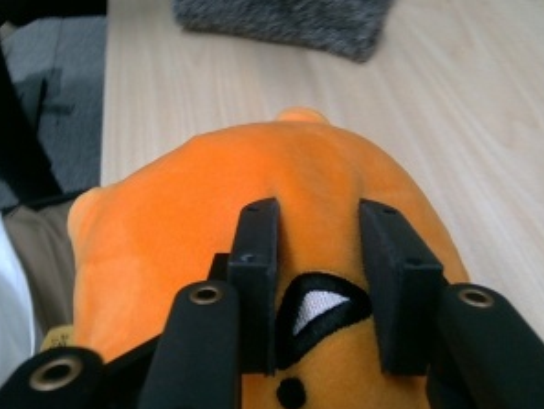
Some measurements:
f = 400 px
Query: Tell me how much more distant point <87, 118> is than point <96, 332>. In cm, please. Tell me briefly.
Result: The extra depth of point <87, 118> over point <96, 332> is 112.8 centimetres.
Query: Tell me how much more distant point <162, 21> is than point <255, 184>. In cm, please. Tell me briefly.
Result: The extra depth of point <162, 21> over point <255, 184> is 20.1 centimetres.
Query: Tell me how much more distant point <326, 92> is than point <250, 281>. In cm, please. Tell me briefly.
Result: The extra depth of point <326, 92> over point <250, 281> is 18.7 centimetres.
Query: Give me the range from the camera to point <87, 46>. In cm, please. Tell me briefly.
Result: Point <87, 46> is at a depth of 140.6 centimetres.
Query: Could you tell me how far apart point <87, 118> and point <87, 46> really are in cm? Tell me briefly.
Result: Point <87, 118> and point <87, 46> sit about 35.6 centimetres from each other.
